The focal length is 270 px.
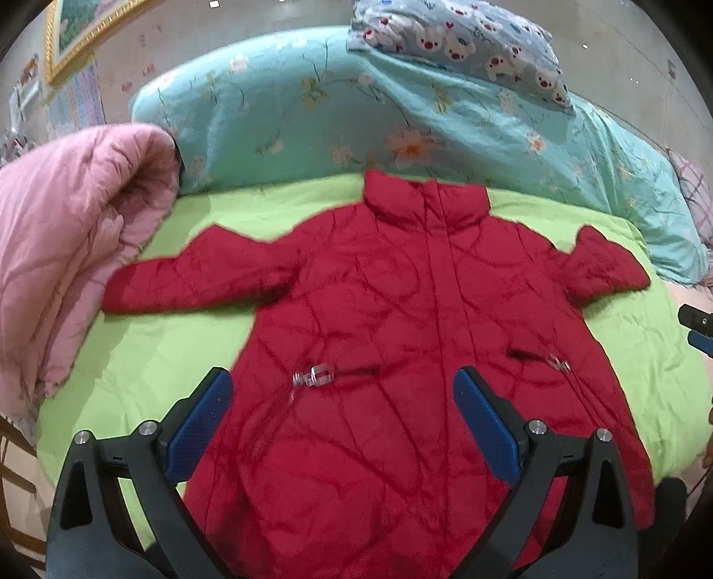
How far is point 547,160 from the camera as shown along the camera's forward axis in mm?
483

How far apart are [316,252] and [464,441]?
1.068 ft

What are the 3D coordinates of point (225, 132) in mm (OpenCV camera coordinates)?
(-259, -354, 495)

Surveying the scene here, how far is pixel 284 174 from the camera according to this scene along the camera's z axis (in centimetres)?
57.8

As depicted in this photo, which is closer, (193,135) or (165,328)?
(165,328)

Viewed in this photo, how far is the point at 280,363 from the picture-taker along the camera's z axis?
297mm

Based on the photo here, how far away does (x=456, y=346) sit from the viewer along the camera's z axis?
0.305 m

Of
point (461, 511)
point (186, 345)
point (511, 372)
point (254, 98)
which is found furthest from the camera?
point (254, 98)

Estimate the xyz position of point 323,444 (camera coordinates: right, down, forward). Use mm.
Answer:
(-18, 143, 229)

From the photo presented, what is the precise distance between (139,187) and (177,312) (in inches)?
15.54

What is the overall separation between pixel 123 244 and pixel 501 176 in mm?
884

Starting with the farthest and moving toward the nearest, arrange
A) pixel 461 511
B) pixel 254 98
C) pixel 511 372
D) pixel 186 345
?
pixel 254 98
pixel 186 345
pixel 511 372
pixel 461 511

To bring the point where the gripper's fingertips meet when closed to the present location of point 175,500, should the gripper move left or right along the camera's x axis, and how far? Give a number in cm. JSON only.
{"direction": "left", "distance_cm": 4.0}

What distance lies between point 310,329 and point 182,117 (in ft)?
1.891

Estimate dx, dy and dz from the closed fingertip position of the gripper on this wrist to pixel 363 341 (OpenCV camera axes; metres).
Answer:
(0.024, 0.022, 0.176)

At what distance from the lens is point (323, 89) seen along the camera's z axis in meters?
0.436

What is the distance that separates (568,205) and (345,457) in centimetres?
78.1

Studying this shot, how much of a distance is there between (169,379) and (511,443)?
0.383 m

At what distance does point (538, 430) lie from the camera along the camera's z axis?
0.061 m

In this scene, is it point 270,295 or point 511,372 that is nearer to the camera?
point 511,372

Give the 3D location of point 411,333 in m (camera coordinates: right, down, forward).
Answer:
(0.083, 0.050, 0.322)

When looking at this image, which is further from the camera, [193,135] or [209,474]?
[193,135]

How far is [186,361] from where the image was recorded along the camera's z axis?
32.8 cm

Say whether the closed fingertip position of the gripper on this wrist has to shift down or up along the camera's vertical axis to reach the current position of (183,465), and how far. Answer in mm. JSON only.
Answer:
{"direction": "down", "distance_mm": 20}

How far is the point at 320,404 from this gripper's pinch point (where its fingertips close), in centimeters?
15.2

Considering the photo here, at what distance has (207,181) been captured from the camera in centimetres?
57.7

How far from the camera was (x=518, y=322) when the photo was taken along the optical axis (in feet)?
1.021
